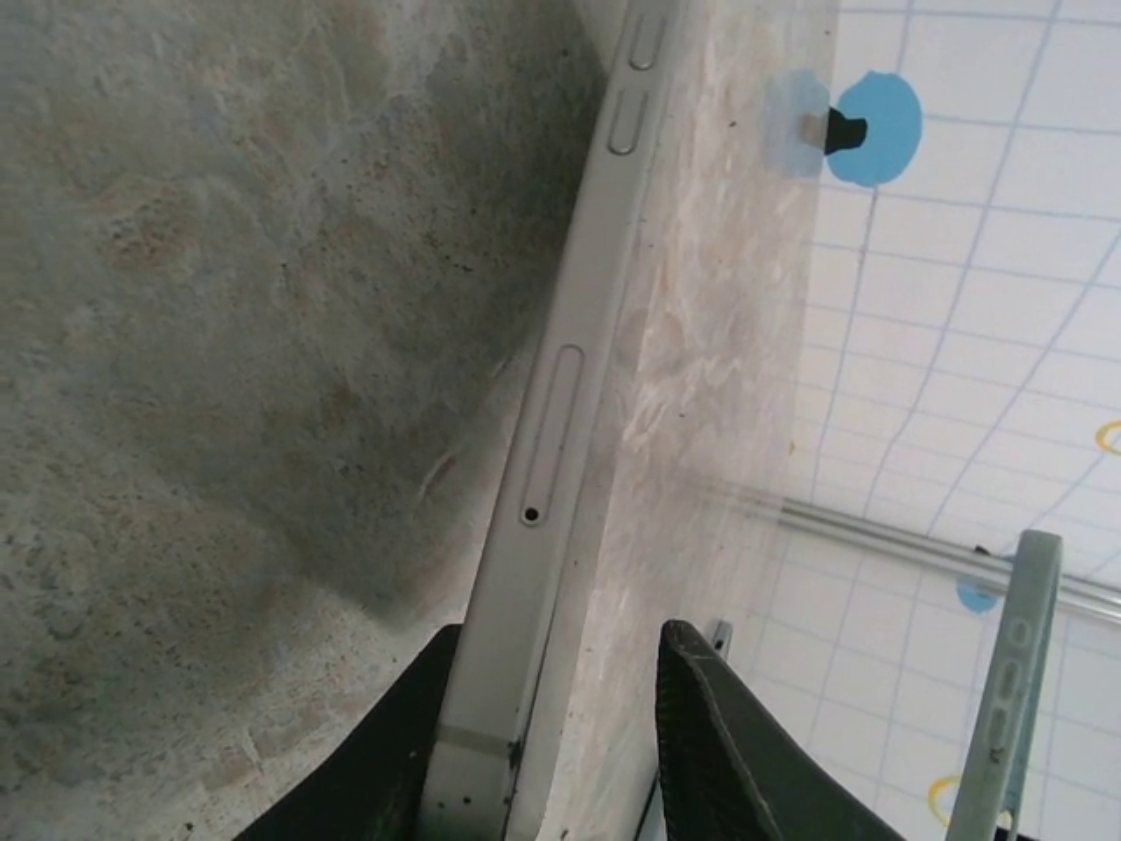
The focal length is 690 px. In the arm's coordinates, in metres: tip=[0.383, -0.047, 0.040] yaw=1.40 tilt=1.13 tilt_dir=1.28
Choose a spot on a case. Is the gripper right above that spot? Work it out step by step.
Case: pixel (1013, 699)
Spot straight below the gripper: (371, 582)
Gap right in the picture ≈ 0.109 m
Gap up in the picture ≈ -0.097 m
Picture right, in the arm's axes = (cos(yaw), sin(yaw)) = (cos(1.40), sin(1.40)) = (0.170, 0.985)
Picture up, in the arm's axes = (-sin(yaw), cos(yaw)) = (-0.985, 0.170)
Move = gap right · picture right + gap up · picture up = 0.109 · (0.170, 0.985) + (-0.097) · (-0.985, 0.170) = (0.114, 0.091) m
New position = tip + move = (0.383, -0.047) + (0.114, 0.091) = (0.497, 0.044) m
Distance to move = √(0.114² + 0.091²) = 0.146 m
Lined up (within 0.02 m)? 0.146 ≥ 0.02, so no
